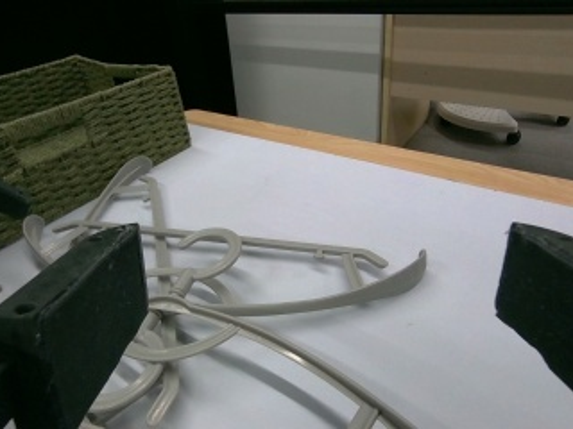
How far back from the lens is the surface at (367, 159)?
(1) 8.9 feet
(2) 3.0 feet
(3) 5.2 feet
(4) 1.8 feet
(4)
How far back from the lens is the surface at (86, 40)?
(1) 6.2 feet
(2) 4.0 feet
(2)
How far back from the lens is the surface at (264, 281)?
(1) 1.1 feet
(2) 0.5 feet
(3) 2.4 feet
(1)
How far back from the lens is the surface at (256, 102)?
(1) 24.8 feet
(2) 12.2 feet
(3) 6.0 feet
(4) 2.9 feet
(3)
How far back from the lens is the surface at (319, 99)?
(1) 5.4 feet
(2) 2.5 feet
(1)
